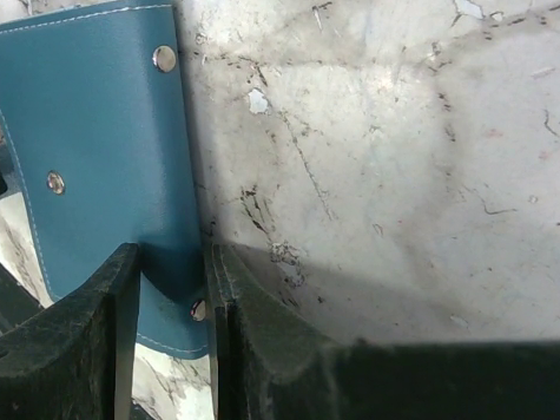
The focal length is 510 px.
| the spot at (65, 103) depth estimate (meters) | 0.14 |
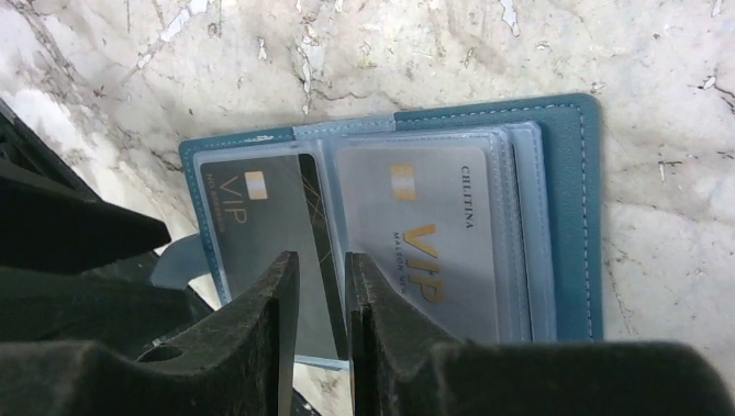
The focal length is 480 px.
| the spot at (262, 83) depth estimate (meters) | 0.19 |
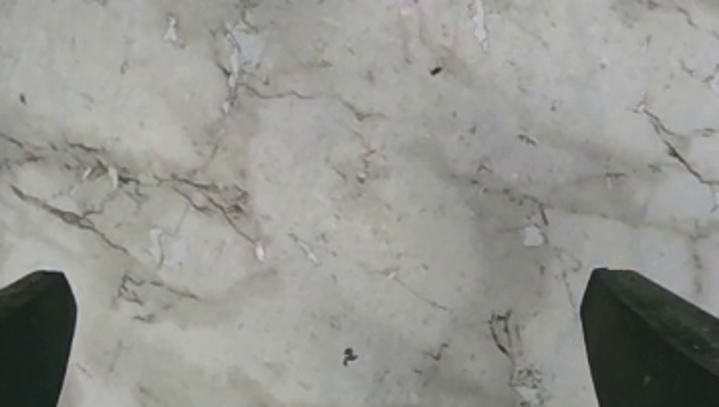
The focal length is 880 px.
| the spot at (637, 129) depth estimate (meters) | 0.23 |
